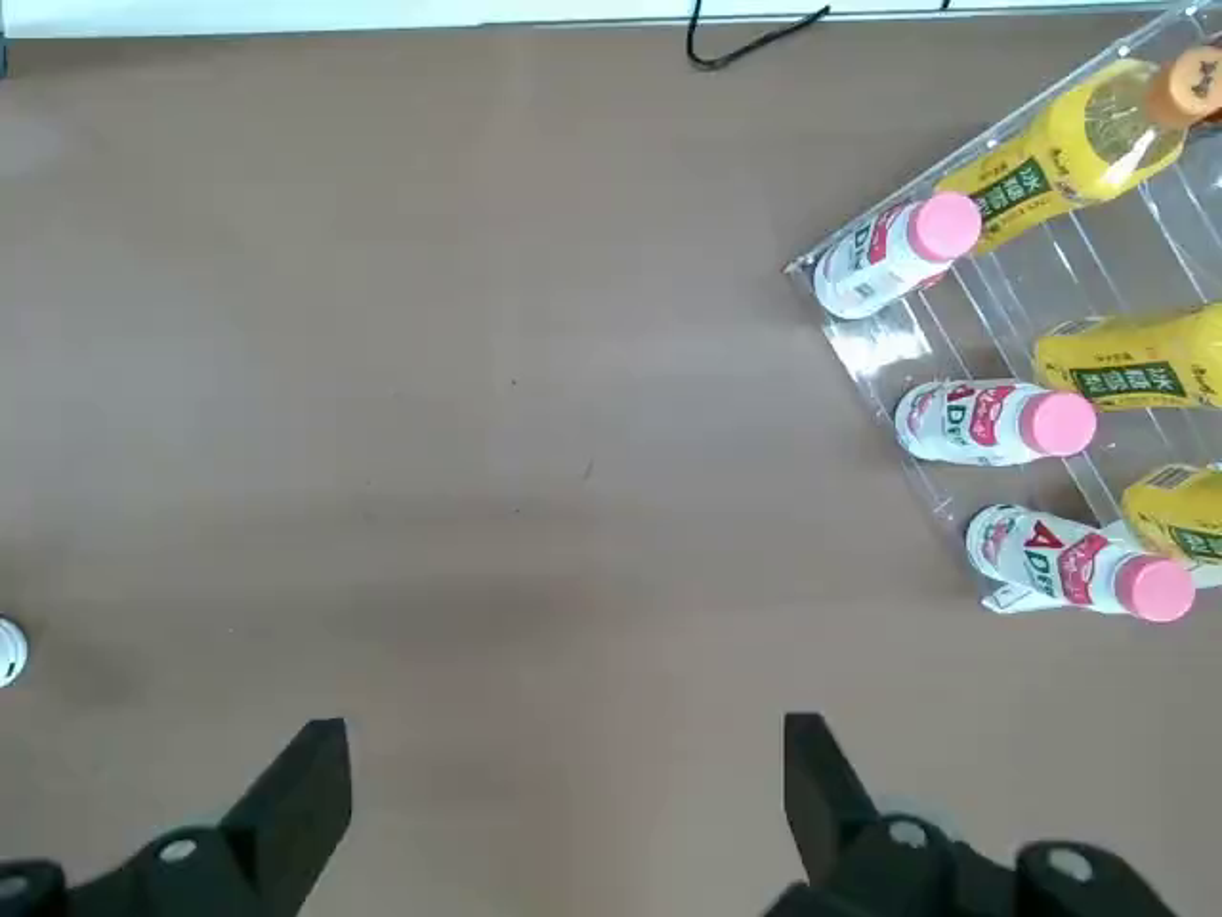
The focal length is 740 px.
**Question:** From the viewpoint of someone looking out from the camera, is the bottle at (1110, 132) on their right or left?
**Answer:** Right

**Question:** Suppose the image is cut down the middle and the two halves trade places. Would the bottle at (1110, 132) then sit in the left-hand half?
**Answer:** Yes

